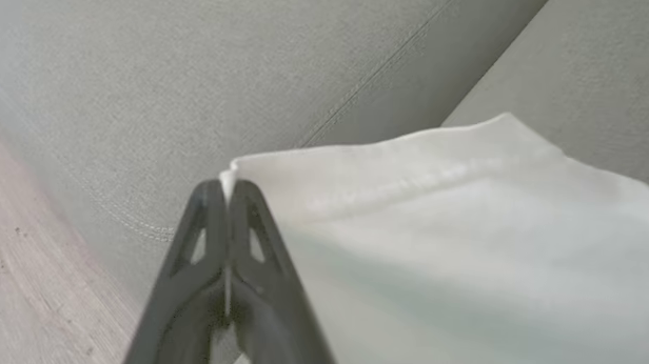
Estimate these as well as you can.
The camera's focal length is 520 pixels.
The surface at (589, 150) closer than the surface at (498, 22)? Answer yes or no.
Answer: Yes.
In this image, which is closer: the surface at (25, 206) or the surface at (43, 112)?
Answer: surface at (43, 112)
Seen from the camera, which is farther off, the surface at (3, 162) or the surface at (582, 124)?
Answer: surface at (3, 162)
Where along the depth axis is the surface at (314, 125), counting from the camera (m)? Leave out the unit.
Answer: 0.423
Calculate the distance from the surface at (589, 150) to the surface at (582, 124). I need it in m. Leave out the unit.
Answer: 0.021
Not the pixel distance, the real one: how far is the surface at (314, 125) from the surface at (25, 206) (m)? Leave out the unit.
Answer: 0.796
